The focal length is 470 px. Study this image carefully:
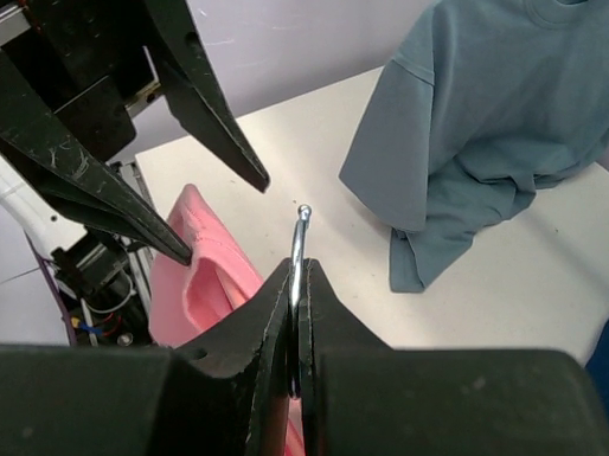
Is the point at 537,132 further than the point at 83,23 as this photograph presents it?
Yes

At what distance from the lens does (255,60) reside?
0.873 m

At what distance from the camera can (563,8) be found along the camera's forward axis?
47.9 centimetres

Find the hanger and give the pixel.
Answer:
[299,236]

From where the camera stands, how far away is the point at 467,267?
2.189 feet

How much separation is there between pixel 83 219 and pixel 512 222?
0.645 metres

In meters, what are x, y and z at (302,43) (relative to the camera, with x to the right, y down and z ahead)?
(-0.003, -0.360, 0.893)

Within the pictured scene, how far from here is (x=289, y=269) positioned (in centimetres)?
12.8

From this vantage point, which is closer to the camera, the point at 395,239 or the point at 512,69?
the point at 512,69

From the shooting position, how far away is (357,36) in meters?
0.938

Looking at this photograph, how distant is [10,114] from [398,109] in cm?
39.4

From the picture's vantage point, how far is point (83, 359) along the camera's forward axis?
0.033 metres

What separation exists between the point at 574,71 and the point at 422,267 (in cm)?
32.1

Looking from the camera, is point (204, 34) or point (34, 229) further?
point (204, 34)

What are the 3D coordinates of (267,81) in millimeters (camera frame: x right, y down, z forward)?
(-74, -292, 917)

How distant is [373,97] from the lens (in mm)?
505

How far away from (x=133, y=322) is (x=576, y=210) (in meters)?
0.685

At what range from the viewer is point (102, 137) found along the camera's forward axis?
9.54 inches
